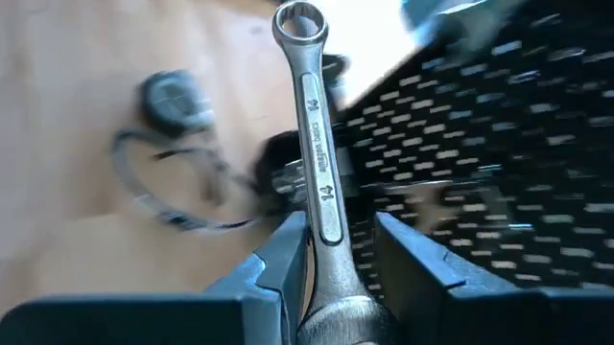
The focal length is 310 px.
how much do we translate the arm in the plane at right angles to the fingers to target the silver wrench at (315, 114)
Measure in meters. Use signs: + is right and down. [-0.010, -0.037]
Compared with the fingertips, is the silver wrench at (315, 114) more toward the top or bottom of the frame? top
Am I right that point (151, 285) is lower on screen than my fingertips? yes
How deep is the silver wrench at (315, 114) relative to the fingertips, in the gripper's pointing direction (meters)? 0.011
